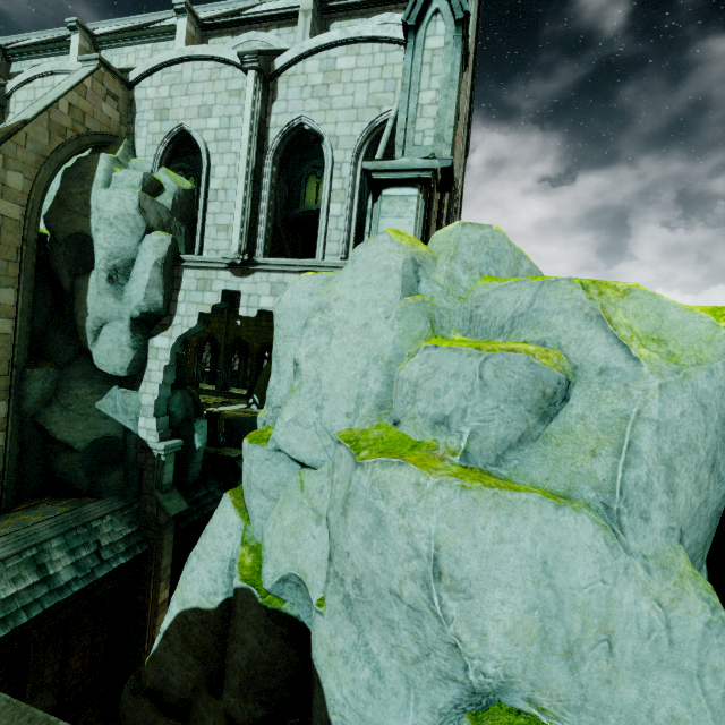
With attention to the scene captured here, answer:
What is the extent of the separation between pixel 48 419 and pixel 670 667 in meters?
14.9

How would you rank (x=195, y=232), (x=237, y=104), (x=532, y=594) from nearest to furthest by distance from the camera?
(x=532, y=594) < (x=237, y=104) < (x=195, y=232)

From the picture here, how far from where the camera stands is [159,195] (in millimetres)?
12703

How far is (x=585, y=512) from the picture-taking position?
2936mm

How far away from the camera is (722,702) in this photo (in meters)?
2.84

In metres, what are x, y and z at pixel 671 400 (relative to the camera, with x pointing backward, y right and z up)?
(-3.09, 2.63, -0.32)

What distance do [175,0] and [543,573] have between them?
76.5 ft

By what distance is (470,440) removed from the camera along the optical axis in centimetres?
337

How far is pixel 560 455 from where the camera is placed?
130 inches

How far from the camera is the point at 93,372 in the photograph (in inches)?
489

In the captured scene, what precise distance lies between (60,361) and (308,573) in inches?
473

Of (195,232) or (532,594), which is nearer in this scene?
(532,594)

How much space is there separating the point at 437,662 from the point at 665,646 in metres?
1.77

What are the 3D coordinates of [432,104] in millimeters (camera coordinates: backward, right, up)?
(-5949, 1143, 4230)

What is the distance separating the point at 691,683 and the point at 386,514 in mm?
2621

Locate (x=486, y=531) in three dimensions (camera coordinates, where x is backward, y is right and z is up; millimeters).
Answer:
(-2820, 965, -1318)

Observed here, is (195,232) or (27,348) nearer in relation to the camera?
(27,348)

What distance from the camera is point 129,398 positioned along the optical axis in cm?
1270

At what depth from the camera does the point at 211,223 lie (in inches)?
491

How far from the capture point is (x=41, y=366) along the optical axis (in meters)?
11.2

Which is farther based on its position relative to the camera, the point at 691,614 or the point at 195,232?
the point at 195,232

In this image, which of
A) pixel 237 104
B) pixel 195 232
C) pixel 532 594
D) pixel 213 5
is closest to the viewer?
pixel 532 594

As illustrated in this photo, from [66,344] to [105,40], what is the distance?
16099mm
